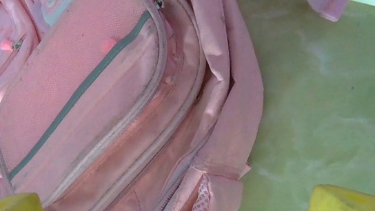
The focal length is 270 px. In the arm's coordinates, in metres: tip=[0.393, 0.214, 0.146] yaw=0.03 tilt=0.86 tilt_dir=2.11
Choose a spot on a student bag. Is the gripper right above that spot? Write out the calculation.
Student bag: pixel (85, 83)
Going straight down, the gripper lands at: (261, 187)
Error right in the image: about -0.119 m
Error up in the image: about 0.087 m
Image right, in the arm's axes = (cos(yaw), sin(yaw)) = (cos(0.03), sin(0.03)) = (1.000, 0.030)
Image up, in the arm's axes = (-sin(yaw), cos(yaw)) = (-0.030, 1.000)
Move = error right * image right + error up * image up = -0.119 * (1.000, 0.030) + 0.087 * (-0.030, 1.000) = (-0.122, 0.083) m
Goal = tip + move = (0.393, 0.214) + (-0.122, 0.083) = (0.271, 0.297) m
Length of the move = sqrt((-0.122)^2 + 0.083^2) = 0.148 m
Lined up (within 0.02 m)? 0.148 >= 0.02, so no
